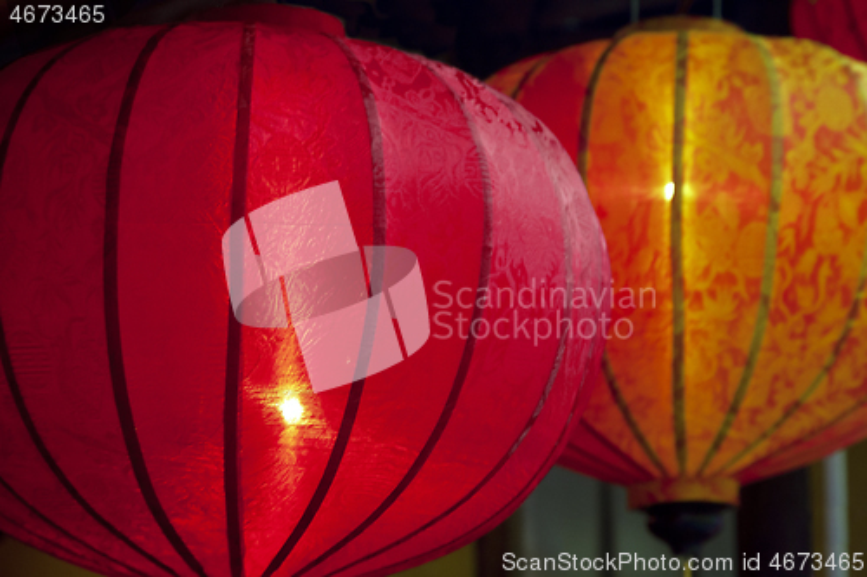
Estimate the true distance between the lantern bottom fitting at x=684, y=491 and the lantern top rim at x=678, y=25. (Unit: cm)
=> 39
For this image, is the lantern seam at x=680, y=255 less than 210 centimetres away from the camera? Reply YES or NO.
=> YES.
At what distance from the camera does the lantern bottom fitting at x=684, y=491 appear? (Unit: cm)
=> 146
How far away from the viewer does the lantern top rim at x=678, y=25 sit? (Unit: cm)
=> 148
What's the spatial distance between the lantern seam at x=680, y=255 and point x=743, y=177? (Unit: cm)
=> 8
